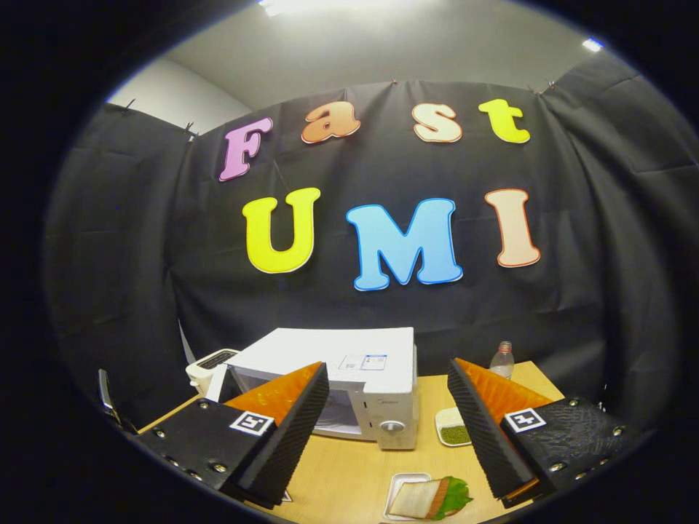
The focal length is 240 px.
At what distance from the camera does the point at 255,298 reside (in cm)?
80.7

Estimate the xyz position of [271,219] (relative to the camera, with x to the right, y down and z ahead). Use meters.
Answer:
(-0.283, -0.172, 0.800)

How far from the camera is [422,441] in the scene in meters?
0.36

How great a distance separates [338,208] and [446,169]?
0.39 metres

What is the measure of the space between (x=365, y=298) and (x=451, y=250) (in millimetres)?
325

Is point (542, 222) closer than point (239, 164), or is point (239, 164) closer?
point (542, 222)

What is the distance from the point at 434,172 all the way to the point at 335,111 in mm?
490

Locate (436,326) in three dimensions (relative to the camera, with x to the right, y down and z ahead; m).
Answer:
(0.275, 0.237, 0.687)

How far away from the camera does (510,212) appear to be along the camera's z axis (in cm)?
62.9

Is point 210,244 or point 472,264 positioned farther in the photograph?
point 210,244

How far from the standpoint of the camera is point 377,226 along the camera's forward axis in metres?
0.73

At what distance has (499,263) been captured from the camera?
64.1cm

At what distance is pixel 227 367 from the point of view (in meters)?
0.43

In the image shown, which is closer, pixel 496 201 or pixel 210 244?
pixel 496 201

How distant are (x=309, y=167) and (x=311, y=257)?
1.202 feet

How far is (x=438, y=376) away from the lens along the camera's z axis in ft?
2.08

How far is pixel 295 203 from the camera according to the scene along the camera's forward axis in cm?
77.4
